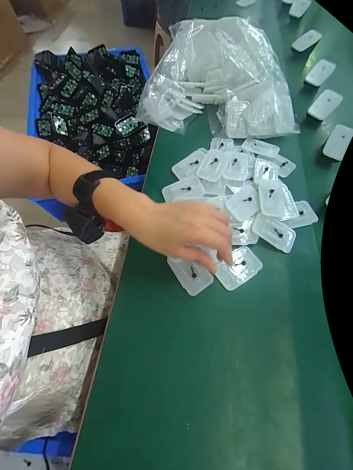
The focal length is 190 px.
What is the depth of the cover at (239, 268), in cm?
28.2
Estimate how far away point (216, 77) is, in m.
0.344
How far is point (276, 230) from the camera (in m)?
0.288
